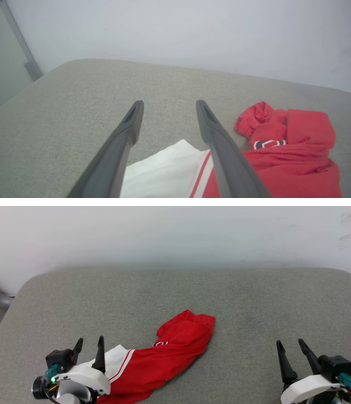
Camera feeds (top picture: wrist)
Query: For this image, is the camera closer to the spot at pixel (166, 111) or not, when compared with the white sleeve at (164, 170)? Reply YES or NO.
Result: NO
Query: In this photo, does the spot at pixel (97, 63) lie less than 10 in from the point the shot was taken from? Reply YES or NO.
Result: NO
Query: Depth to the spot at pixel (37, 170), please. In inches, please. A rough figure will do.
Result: roughly 7 in
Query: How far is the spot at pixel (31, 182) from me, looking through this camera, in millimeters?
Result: roughly 154 mm
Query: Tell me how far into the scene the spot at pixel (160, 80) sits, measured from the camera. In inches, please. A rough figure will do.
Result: roughly 14 in
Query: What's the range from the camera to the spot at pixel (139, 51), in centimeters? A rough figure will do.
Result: roughly 58 cm
